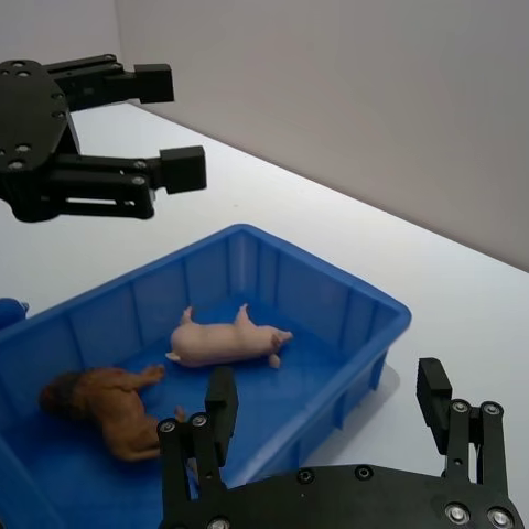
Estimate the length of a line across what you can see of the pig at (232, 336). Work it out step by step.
Actual size ≈ 9.6 cm
Endpoints: (171, 336), (292, 336)
Size in the image = 292 - 171 = 121 px
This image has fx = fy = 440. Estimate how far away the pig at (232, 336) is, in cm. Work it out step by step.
Distance = focal length · actual size / size in the image = 440 · 9.6 / 121 = 34.9 cm
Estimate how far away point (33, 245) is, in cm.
46.1
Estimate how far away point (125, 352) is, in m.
0.331
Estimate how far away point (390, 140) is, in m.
0.567
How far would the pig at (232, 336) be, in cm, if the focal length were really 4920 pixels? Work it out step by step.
Distance = focal length · actual size / size in the image = 4920 · 9.6 / 121 = 390.3 cm
